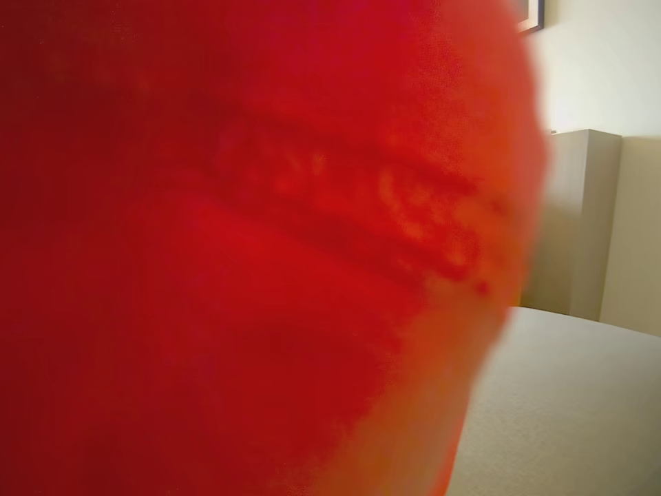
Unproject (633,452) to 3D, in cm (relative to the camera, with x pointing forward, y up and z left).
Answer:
(43.6, -24.1, -35.5)

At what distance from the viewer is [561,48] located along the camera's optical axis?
144.3cm

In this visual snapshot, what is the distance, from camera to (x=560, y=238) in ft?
3.90

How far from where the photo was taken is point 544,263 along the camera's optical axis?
1217 mm

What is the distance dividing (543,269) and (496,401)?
851 mm

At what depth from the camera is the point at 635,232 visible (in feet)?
4.01

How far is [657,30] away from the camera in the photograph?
1198mm

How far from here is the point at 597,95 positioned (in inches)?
53.58

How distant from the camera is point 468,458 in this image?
0.40m

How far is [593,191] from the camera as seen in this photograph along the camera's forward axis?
3.880 feet

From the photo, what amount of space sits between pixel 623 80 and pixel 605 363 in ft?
3.78

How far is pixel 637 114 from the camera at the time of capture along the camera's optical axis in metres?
1.26

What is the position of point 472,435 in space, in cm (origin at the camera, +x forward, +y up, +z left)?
(43.5, -22.6, -16.9)

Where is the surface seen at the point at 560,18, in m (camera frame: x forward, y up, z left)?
(1.446, 0.908, -0.902)
